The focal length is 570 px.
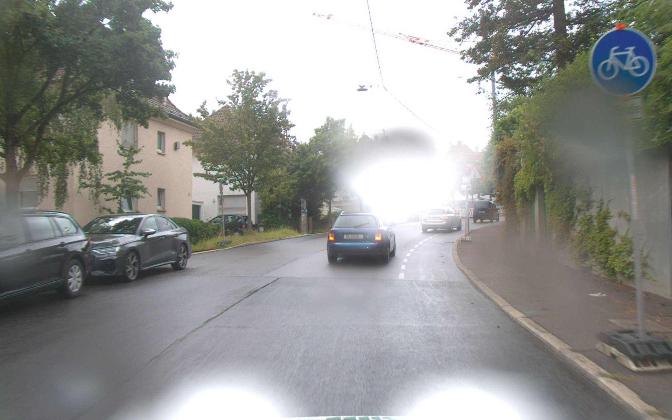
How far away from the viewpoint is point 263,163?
2718cm

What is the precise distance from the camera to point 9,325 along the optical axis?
7454mm

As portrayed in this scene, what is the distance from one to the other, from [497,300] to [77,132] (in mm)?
13595

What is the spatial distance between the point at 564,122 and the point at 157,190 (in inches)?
907

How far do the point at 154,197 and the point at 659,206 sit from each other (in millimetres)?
25524

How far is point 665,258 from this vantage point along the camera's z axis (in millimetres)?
8810

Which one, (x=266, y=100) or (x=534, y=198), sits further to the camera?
(x=266, y=100)

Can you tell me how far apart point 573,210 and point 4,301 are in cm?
1141

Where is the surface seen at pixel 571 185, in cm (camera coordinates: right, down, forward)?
(524, -46, 1288)

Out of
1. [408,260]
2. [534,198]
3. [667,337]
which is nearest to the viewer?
[667,337]

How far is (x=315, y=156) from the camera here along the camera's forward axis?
3859 centimetres

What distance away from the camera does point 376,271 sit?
13.6 metres

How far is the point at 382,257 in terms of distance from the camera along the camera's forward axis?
50.4 feet

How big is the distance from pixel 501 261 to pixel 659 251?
6.21m

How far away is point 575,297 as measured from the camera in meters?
8.75

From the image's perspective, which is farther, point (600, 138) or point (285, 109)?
point (285, 109)

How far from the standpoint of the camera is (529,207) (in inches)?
808

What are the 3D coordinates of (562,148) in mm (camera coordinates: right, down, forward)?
(4529, -1126, 11597)

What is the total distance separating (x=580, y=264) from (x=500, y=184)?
12.7 metres

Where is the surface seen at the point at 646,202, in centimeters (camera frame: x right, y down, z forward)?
(507, -7, 940)

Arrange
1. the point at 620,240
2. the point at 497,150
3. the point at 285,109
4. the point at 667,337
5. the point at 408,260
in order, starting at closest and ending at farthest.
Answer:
the point at 667,337
the point at 620,240
the point at 408,260
the point at 497,150
the point at 285,109

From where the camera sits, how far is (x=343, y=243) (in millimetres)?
14916

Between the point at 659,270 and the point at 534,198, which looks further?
the point at 534,198
